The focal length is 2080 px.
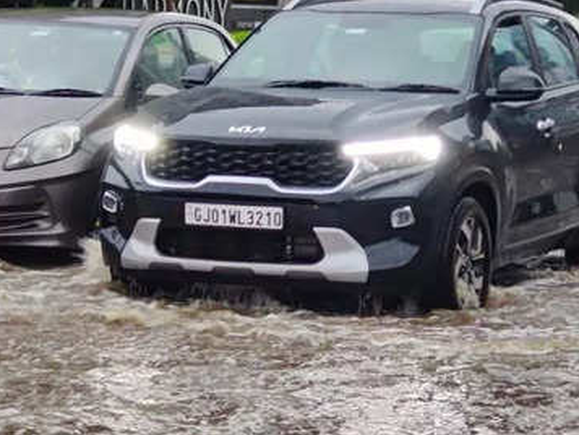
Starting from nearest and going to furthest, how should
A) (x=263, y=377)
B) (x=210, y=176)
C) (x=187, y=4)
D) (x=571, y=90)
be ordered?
(x=263, y=377), (x=210, y=176), (x=571, y=90), (x=187, y=4)

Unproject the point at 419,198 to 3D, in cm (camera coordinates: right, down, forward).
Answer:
(61, -9, 982)

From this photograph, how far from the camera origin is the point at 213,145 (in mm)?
10009

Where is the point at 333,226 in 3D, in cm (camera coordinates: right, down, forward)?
(21, 4, 974)

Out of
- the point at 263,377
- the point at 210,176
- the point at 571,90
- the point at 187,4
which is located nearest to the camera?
the point at 263,377

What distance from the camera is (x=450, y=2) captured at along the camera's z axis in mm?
11521

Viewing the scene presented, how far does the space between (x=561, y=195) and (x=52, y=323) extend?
3383 mm

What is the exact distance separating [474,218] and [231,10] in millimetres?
43435

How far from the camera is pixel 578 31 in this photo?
12718 millimetres

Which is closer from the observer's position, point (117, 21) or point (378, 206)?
point (378, 206)

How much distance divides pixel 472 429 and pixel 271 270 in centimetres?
261

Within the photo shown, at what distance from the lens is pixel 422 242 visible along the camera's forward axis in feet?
32.3

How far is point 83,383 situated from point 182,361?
0.70 meters

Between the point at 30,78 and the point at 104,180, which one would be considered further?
the point at 30,78

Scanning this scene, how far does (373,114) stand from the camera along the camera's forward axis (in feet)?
33.1

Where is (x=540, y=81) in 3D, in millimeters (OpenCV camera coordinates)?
(1318, -710, 10887)

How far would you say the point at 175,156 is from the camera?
1012 centimetres

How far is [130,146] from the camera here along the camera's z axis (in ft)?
34.2

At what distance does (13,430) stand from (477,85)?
434 centimetres

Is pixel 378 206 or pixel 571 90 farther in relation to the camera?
pixel 571 90

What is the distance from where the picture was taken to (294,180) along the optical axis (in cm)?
986

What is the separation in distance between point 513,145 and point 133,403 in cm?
370

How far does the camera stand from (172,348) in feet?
29.9
